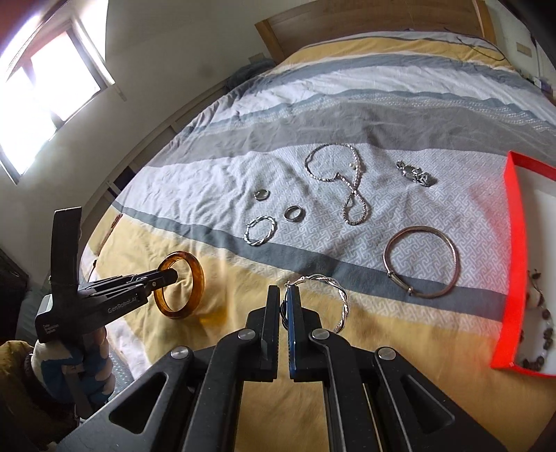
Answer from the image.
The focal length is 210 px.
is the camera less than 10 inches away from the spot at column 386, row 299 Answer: yes
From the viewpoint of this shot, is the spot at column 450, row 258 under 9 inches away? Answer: yes
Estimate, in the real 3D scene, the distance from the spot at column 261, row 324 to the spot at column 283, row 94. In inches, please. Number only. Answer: 28.8
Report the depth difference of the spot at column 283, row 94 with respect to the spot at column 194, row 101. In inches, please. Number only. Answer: -30.3
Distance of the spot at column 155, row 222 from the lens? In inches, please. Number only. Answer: 15.0
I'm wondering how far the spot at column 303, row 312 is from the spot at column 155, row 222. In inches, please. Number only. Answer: 15.7
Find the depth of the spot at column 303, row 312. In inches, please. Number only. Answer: 3.7
